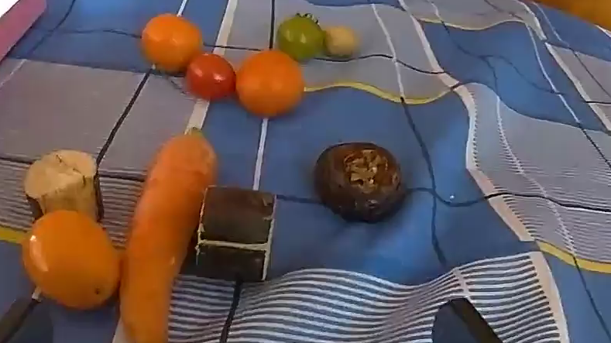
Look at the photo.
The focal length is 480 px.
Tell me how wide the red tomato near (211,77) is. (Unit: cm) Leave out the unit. 3
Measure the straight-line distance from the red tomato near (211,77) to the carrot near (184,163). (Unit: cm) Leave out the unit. 9
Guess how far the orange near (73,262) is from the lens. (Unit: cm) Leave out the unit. 16
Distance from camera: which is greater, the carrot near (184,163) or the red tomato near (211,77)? red tomato
